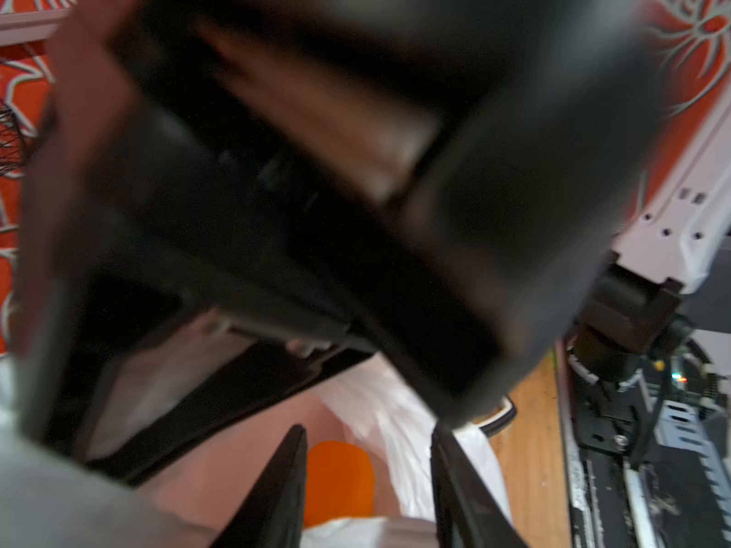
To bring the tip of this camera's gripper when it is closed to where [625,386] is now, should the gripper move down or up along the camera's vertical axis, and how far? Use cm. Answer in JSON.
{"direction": "down", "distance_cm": 6.8}

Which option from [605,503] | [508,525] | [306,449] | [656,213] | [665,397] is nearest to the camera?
[508,525]

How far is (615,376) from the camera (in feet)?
1.11

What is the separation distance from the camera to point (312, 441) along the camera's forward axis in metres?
0.32

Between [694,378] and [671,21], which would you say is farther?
[671,21]

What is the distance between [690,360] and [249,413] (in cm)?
49.5

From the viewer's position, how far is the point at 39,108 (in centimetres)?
45.7

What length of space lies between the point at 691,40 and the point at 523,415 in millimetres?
500

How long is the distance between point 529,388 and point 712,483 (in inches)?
6.15

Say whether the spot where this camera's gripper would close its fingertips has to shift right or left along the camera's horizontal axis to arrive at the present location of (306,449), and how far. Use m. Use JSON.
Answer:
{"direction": "left", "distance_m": 0.019}

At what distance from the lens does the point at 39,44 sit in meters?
0.44

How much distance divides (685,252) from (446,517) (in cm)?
28.5

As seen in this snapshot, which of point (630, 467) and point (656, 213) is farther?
point (630, 467)

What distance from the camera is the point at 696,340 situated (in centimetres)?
38.0

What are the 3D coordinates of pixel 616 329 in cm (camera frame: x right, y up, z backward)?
(24.7, -5.0, -30.1)

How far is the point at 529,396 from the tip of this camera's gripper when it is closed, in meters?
0.33

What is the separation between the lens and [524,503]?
0.29 meters

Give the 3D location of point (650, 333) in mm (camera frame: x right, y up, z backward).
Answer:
(263, -51, -282)

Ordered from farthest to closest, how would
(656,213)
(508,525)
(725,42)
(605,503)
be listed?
(725,42) → (605,503) → (656,213) → (508,525)

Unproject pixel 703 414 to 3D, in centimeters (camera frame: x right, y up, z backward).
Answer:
(35.2, -13.7, -32.0)

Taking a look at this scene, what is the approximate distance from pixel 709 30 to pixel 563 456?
0.52 meters

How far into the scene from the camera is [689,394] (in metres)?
0.34

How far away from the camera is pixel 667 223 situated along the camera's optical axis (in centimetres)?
23.2

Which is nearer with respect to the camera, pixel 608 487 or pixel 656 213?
pixel 656 213

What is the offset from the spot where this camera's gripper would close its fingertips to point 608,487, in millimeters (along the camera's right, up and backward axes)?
(225, -139, -192)

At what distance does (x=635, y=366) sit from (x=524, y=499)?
18.3 cm

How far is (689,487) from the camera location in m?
0.28
